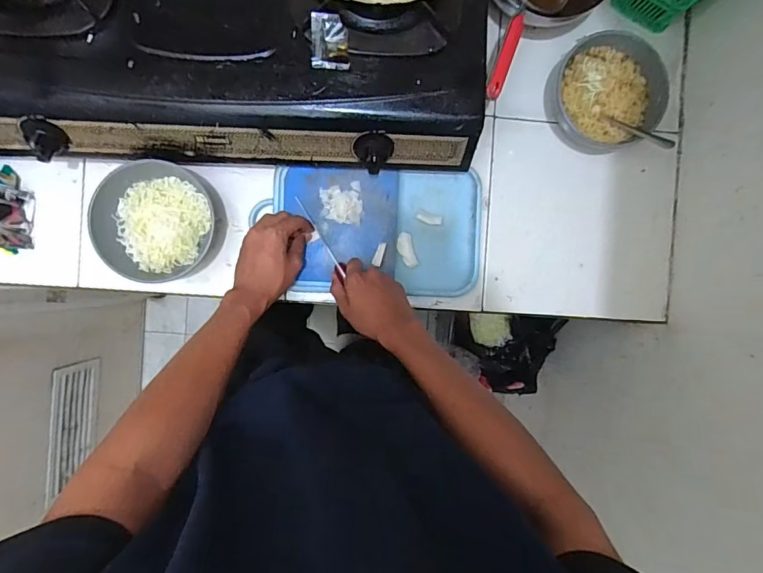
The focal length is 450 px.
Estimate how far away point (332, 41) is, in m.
0.540
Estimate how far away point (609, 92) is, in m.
0.611
